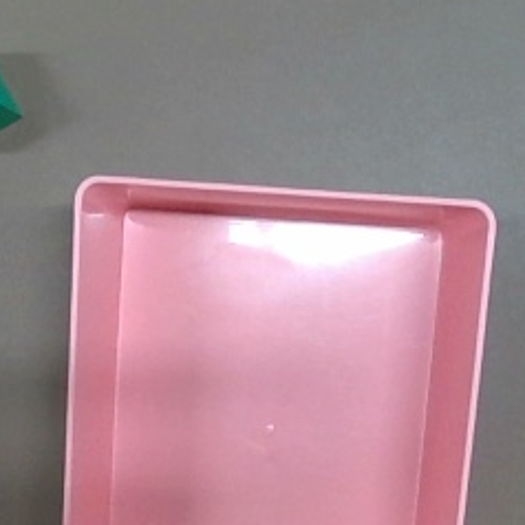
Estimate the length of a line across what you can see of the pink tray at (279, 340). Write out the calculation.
True size ≈ 24.9 cm
Edges: (70, 436), (468, 464)
Size in pixels = √((468 − 70)² + (464 − 436)²) = 399 px
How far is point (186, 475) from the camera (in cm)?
62.0
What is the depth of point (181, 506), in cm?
62.4
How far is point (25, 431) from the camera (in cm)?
62.0
